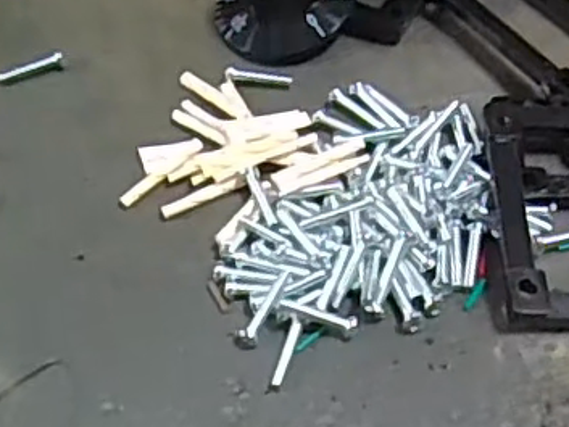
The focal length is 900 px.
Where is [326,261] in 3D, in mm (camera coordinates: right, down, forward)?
(12, 14, 253)

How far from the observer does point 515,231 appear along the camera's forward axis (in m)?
0.25

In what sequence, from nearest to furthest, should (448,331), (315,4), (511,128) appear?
(448,331), (511,128), (315,4)

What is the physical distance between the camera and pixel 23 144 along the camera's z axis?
295mm

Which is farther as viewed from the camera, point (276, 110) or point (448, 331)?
point (276, 110)

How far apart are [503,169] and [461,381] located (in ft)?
0.22

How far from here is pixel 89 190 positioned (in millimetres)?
282

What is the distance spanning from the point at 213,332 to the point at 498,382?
7.9 centimetres

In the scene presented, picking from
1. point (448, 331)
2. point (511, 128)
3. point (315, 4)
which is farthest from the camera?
point (315, 4)

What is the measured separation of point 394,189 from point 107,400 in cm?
10.2

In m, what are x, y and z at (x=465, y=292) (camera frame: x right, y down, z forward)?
(0.051, 0.022, 0.250)

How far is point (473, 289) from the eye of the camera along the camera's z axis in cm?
25.0

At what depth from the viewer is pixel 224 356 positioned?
9.62 inches

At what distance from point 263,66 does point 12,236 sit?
0.326 ft

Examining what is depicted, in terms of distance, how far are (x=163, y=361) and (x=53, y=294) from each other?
0.133 ft

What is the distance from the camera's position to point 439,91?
302 mm

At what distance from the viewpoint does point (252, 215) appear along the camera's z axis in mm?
267

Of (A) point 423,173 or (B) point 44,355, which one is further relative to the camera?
(A) point 423,173

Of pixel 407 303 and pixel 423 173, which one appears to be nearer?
pixel 407 303

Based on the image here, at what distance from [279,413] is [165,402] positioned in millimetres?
31

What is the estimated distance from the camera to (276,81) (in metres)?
0.30

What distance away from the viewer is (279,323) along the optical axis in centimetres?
24.8

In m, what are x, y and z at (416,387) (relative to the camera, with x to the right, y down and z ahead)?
(0.035, 0.046, 0.233)
